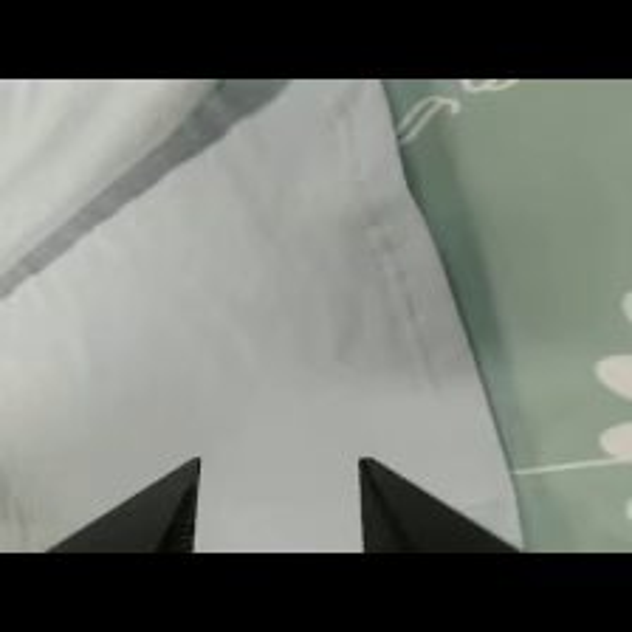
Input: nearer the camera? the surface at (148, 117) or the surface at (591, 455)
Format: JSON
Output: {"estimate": "surface at (591, 455)"}
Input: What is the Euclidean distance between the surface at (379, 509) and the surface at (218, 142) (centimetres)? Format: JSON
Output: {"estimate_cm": 16.2}
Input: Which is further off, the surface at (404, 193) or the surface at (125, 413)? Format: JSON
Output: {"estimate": "surface at (125, 413)"}
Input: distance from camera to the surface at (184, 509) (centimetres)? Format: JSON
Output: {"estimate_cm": 17.0}
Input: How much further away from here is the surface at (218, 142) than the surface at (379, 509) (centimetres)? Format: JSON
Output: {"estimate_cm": 9.0}
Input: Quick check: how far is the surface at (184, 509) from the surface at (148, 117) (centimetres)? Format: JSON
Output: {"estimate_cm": 18.4}
